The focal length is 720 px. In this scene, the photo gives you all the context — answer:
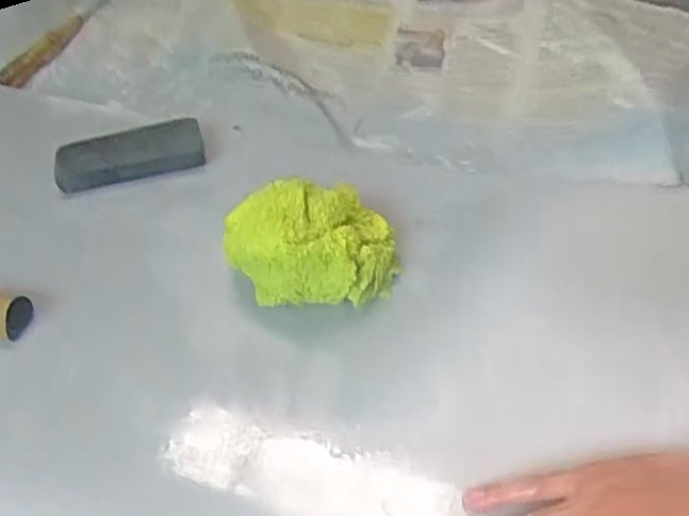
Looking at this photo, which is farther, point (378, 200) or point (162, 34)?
point (162, 34)

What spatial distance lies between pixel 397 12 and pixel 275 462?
0.47 metres

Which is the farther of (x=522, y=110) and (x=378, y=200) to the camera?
(x=522, y=110)

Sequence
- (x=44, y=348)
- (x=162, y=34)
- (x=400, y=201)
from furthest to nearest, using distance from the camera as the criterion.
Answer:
(x=162, y=34) > (x=400, y=201) > (x=44, y=348)

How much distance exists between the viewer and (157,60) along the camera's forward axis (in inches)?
33.32

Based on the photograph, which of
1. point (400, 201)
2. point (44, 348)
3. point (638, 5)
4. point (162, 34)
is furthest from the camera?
point (162, 34)

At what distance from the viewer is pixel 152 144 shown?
0.64m

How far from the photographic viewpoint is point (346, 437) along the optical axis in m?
0.52

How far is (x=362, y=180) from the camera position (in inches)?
26.10

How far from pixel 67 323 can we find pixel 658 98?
548 mm

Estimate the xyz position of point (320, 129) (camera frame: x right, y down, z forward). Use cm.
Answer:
(-2.5, -13.0, 72.7)

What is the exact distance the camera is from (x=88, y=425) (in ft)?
1.63

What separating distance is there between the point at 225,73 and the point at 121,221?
0.21 m

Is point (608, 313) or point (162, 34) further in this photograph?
point (162, 34)

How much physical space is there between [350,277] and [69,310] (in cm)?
21.8

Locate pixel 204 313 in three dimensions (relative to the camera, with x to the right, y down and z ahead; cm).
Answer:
(-10.3, 4.1, 53.5)

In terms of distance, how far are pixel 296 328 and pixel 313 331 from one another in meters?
0.01

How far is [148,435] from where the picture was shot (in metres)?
0.50

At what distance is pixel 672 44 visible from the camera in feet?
2.25

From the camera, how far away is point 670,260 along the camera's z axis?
62.8cm

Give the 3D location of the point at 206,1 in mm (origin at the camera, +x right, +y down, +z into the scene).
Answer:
(-152, -282, 793)

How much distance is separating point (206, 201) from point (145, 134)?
80mm

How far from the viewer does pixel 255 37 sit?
77.8cm
